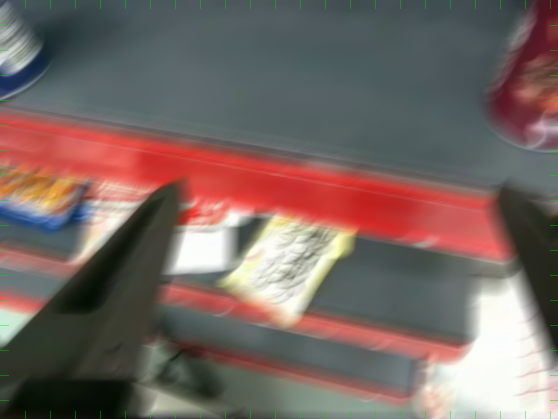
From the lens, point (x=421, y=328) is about 0.577 m away.
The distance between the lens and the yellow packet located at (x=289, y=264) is 0.619 m.
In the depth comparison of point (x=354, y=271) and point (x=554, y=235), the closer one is point (x=554, y=235).
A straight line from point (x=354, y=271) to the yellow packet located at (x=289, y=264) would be 0.104 m long.
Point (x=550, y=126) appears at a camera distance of 0.207 m.
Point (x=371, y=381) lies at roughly 0.915 m from the camera.
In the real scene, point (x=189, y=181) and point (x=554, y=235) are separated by 0.210 m, point to point.
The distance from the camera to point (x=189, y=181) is 0.260 m.
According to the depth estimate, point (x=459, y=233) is 0.228 m from the camera.
